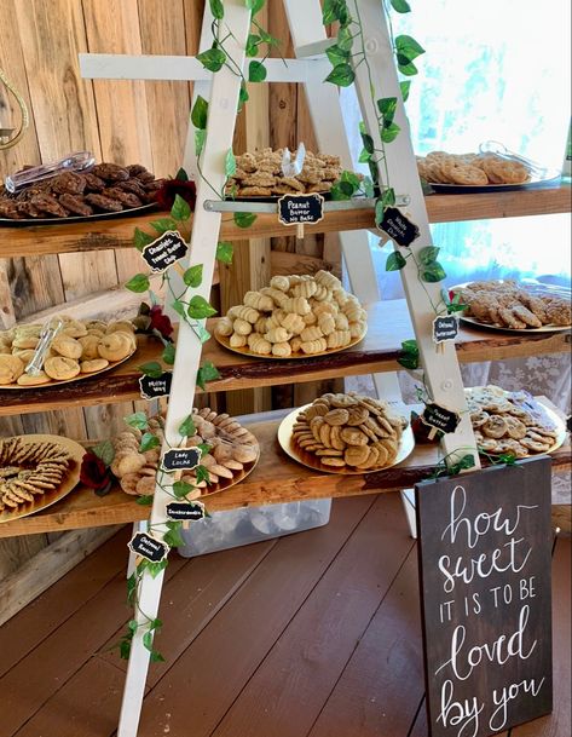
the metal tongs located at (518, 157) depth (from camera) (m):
1.97
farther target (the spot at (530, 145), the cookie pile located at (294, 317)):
spot at (530, 145)
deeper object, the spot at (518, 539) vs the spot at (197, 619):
spot at (197, 619)
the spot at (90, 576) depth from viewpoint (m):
2.79
